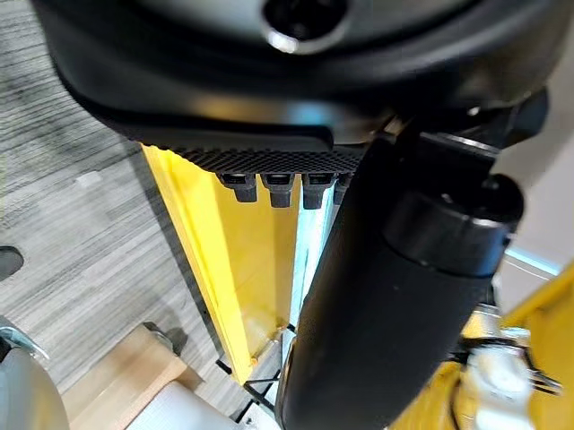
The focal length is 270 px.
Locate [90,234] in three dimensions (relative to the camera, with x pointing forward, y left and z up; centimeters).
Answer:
(64.2, 49.5, -1.2)

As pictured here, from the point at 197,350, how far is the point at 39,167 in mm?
1024

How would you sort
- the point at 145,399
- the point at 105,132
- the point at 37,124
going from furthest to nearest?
the point at 145,399 > the point at 105,132 > the point at 37,124

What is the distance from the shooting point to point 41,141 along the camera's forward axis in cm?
49.9

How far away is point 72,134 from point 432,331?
0.71 m

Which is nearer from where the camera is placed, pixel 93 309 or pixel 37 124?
pixel 37 124

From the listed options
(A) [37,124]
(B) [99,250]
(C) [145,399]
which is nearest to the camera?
(A) [37,124]

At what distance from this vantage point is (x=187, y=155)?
3.06 inches

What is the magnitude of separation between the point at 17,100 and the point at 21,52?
0.08 meters

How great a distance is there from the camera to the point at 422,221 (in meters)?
0.04

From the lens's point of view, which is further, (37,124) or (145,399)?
(145,399)

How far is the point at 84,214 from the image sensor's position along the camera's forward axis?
0.61 m

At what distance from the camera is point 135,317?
86.2 centimetres

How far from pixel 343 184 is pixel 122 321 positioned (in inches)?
36.66

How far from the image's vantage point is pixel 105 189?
625mm

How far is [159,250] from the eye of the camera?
82.5cm

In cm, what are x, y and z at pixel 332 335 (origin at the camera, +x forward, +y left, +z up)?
(6.1, -0.7, -2.4)

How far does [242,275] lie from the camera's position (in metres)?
0.93

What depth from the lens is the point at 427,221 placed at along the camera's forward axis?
45 mm

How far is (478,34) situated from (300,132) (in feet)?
0.10

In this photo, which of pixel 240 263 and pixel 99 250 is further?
pixel 240 263

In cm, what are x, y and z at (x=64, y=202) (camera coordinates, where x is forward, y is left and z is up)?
(57.1, 49.6, 5.5)

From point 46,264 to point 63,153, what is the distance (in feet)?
0.81
